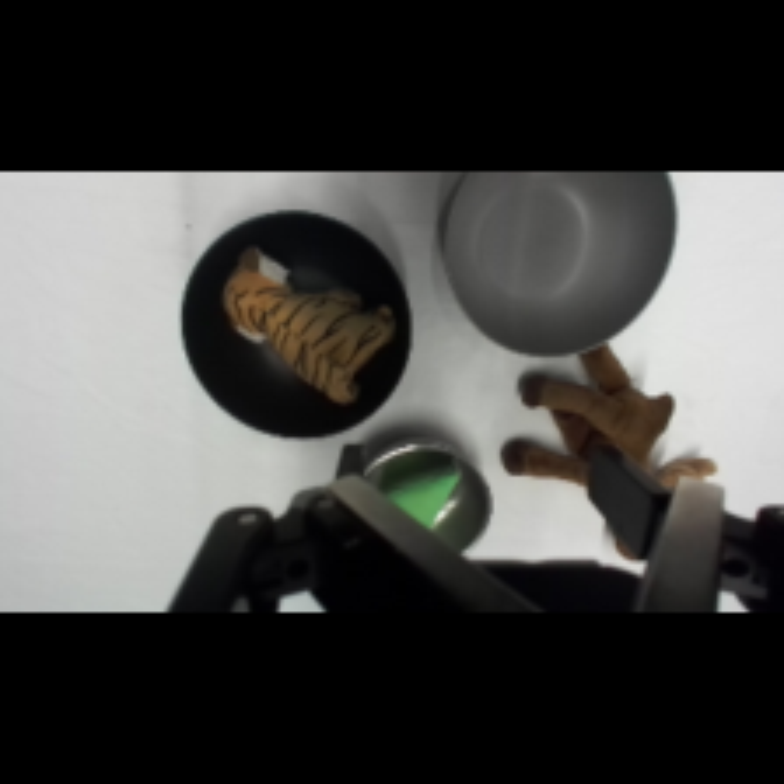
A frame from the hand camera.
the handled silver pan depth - 35.9 cm.
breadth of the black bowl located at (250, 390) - 17.7 cm.
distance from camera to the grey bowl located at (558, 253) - 37.4 cm.
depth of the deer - 36.7 cm.
